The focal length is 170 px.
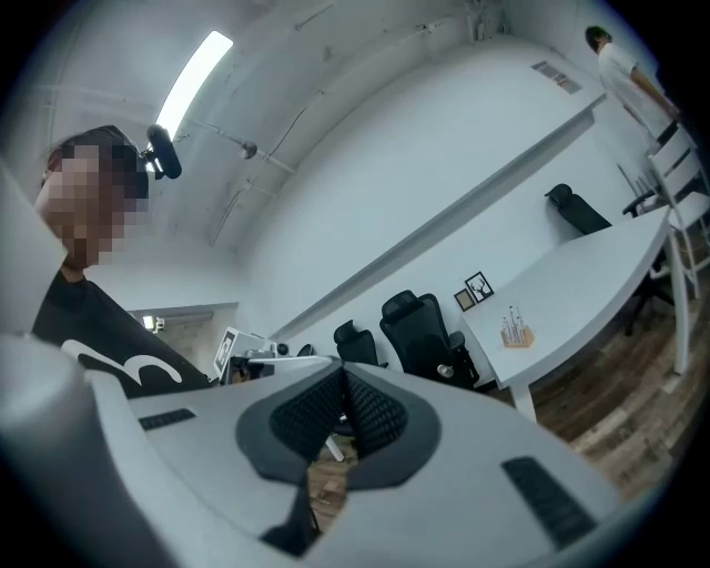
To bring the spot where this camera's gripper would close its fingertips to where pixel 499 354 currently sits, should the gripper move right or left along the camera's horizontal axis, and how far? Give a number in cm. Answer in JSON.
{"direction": "right", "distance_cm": 48.6}

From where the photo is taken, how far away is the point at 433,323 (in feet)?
3.680

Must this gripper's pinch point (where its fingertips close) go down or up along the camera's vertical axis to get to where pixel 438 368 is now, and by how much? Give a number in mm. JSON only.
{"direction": "down", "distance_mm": 555}

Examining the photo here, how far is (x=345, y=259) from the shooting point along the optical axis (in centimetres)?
145.4

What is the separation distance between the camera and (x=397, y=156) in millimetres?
1206

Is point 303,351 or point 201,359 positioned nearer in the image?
point 303,351

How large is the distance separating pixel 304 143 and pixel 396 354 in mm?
2362

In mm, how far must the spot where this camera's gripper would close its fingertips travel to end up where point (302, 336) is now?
1968

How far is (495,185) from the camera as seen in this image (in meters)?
0.975

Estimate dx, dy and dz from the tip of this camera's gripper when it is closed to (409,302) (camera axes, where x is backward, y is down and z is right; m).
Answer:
(-1.079, 0.084, 0.448)

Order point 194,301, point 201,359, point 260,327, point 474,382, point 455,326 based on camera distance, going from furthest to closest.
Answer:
point 201,359 > point 260,327 > point 194,301 > point 455,326 > point 474,382

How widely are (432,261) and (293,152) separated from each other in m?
1.841

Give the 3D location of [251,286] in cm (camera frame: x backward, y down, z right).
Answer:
(-214.6, 4.4, -137.0)

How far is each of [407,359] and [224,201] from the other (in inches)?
104.27

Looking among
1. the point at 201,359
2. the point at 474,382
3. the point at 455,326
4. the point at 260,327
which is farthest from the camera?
the point at 201,359

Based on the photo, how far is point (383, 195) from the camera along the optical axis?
50.47 inches

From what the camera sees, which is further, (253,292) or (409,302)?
(253,292)

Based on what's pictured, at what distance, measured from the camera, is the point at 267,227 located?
1963mm

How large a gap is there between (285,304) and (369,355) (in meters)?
1.078

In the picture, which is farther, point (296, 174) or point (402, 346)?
point (296, 174)

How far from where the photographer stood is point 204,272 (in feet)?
5.863

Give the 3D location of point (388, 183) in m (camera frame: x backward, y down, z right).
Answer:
(-1.255, -0.831, 0.325)

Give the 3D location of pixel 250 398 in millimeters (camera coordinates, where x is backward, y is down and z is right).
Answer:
(-60, 52, -45)

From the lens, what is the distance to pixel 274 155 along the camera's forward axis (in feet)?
4.811

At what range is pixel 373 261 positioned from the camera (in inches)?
52.96

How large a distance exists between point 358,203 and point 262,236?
1.386m

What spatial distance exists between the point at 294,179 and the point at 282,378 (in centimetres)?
219.3
